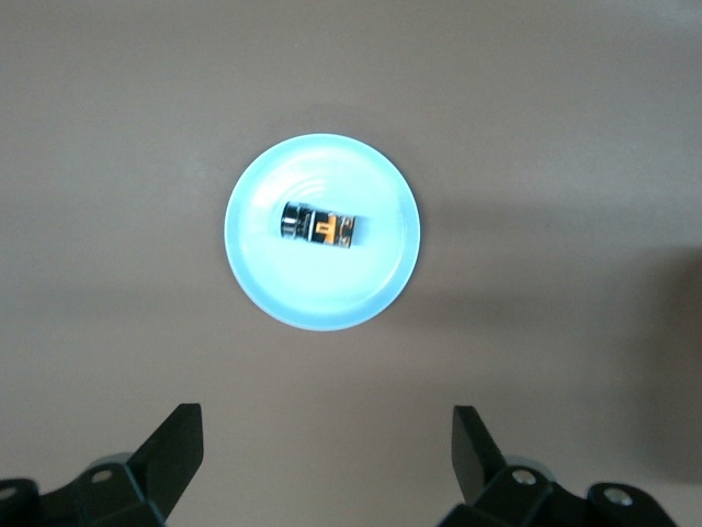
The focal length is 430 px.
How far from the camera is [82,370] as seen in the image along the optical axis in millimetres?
449

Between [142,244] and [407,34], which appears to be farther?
[142,244]

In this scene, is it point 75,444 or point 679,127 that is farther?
point 75,444

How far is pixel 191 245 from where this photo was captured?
42.4 cm

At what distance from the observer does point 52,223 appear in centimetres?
42.4

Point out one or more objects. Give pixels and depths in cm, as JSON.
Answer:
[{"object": "switch", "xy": [319, 225], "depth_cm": 38.4}, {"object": "plate", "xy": [255, 278], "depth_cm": 41.7}]

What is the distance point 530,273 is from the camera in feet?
1.378

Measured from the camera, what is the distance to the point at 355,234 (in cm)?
41.1

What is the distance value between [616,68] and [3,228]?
61.4 centimetres

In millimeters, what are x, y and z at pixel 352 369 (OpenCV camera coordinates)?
(-2, 105, 441)

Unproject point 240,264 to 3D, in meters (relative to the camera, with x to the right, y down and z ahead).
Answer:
(-0.110, -0.004, 0.411)

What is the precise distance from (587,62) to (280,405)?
44.9 cm

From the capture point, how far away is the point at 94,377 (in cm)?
45.0

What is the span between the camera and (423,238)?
417 millimetres

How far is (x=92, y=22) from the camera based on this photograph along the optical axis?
39.3 centimetres

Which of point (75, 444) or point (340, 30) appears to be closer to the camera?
point (340, 30)

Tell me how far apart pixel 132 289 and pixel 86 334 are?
0.072 metres

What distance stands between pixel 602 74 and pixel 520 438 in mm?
369
